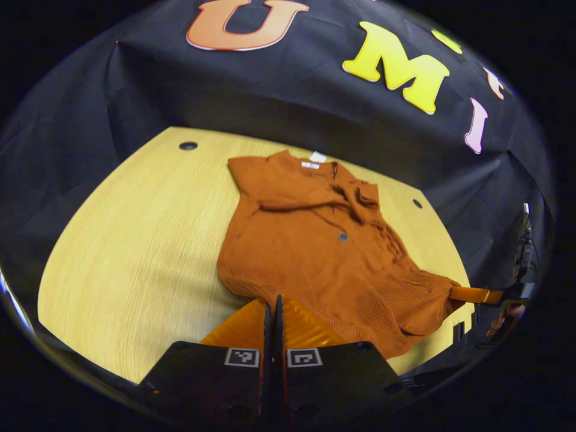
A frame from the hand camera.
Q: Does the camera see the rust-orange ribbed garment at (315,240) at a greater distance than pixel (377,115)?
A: no
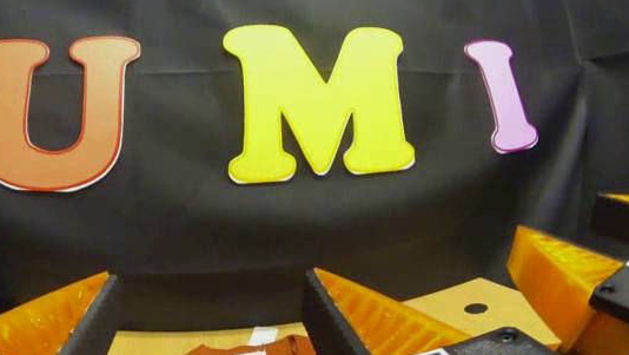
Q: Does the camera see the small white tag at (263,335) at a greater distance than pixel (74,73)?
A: yes
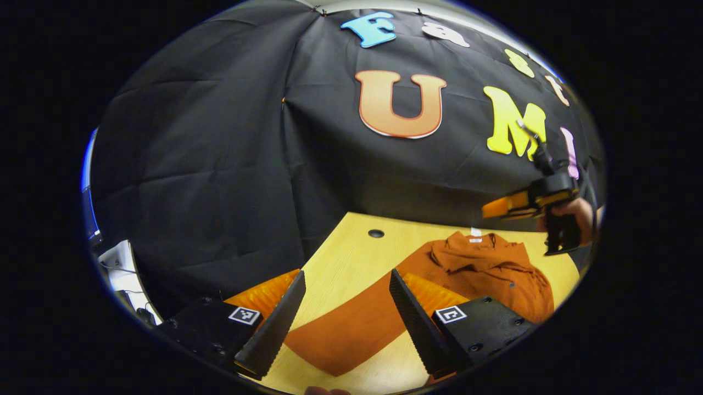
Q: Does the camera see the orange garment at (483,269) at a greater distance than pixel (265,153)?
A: no
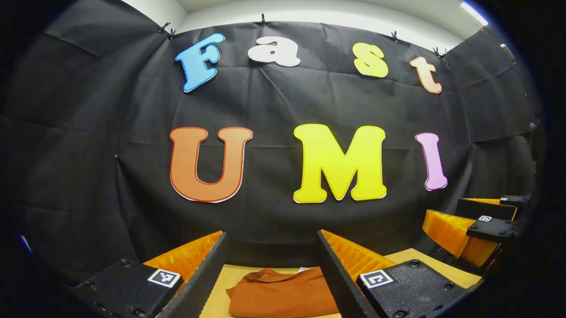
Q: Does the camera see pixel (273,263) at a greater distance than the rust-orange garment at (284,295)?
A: yes
